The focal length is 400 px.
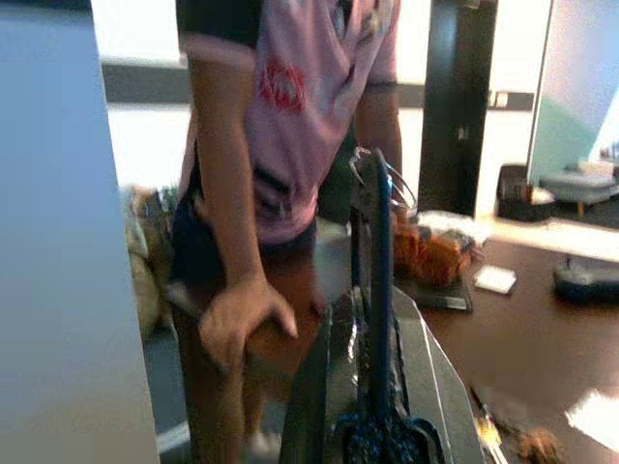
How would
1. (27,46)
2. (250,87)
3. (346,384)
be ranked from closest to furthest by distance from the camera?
(346,384)
(27,46)
(250,87)

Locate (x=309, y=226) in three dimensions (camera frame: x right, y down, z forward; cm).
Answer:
(-1.5, -0.8, 80.5)

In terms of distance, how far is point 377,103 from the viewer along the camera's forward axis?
714mm

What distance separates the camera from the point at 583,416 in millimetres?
370

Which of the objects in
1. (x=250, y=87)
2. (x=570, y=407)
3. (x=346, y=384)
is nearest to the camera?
(x=346, y=384)

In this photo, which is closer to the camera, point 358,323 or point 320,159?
point 358,323

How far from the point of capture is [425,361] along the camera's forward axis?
7.8cm

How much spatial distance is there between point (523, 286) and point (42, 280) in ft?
2.172

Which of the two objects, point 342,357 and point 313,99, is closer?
point 342,357

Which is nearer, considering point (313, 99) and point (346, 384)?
point (346, 384)

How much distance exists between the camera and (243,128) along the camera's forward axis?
552mm

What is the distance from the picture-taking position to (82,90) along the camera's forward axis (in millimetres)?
323

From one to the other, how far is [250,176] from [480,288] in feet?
1.337

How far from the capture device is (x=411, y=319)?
89mm

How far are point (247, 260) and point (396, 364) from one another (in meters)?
0.484

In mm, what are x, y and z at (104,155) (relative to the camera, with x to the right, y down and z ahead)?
(-187, -67, 343)

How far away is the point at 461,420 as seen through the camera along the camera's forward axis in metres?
0.067

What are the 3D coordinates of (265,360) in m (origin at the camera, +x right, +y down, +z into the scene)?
(-0.060, 0.150, 0.454)

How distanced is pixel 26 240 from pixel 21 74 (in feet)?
0.432

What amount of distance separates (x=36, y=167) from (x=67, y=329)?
14.9 centimetres

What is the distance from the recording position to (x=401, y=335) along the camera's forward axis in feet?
0.274

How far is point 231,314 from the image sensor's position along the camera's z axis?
19.31 inches

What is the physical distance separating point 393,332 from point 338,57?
559mm
